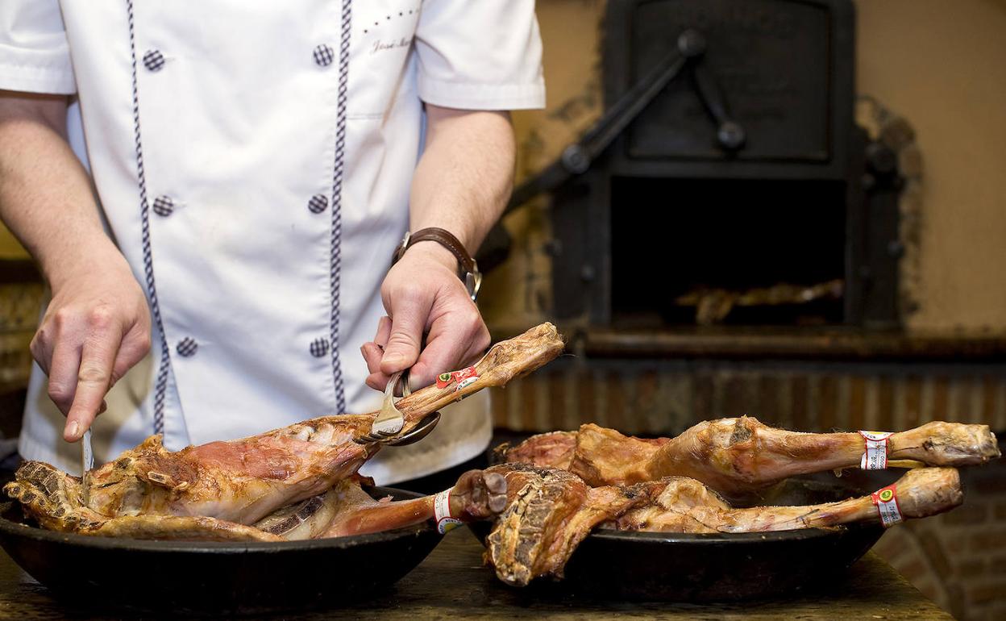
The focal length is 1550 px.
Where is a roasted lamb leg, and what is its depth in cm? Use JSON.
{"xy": [302, 518], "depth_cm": 117.3}
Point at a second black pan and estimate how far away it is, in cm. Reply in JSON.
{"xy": [718, 556], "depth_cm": 105.3}
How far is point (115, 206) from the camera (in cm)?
144.9
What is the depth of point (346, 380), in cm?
148.9
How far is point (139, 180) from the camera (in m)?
1.436
